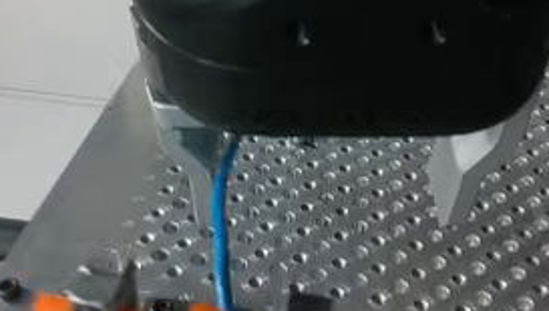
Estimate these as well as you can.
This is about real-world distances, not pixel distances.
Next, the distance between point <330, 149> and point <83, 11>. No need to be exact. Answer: 119 cm
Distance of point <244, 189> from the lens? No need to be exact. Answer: 35 cm
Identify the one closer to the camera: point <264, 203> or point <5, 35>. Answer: Point <264, 203>
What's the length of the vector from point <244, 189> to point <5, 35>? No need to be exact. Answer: 135 cm
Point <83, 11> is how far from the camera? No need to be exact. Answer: 143 cm
